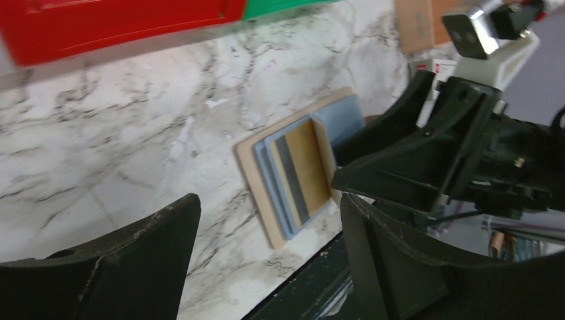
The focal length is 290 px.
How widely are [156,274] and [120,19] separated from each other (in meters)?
0.114

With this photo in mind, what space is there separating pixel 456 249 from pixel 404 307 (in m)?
0.021

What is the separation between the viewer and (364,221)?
0.107 m

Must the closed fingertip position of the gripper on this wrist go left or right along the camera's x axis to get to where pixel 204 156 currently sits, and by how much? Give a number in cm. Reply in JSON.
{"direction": "left", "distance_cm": 5.1}

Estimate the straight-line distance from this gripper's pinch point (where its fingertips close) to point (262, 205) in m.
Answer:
0.101

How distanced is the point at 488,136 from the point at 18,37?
0.269 meters

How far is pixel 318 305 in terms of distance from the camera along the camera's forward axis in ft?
1.025

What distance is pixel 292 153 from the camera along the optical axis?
255mm

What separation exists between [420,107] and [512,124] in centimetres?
6.8

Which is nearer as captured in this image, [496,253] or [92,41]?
[92,41]

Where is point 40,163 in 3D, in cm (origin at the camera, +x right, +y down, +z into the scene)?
(-12.7, 0.0, 14.8)

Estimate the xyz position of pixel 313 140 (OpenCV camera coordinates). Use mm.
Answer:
(27, -22, 277)

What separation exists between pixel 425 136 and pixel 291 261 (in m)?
0.166

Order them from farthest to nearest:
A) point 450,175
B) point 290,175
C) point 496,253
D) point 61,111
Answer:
point 496,253
point 290,175
point 450,175
point 61,111

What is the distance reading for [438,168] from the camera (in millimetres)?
217

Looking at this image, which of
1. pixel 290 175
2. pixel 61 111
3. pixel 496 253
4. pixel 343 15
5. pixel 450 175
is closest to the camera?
pixel 61 111

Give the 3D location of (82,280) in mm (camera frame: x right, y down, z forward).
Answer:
(-43, 25, 60)

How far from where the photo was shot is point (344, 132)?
302 mm

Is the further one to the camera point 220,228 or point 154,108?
point 220,228

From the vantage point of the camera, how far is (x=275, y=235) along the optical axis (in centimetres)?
26.1

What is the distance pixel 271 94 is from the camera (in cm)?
24.7

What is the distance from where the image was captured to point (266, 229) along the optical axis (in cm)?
25.4

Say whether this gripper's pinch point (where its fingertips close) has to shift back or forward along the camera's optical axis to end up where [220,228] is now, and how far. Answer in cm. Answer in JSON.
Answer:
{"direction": "forward", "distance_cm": 7.4}

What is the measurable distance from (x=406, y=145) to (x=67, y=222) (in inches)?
8.70

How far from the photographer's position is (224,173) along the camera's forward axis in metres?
0.222

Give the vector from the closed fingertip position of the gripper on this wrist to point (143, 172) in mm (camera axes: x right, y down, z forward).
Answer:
(-83, -13, 33)

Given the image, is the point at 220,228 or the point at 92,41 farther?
the point at 220,228
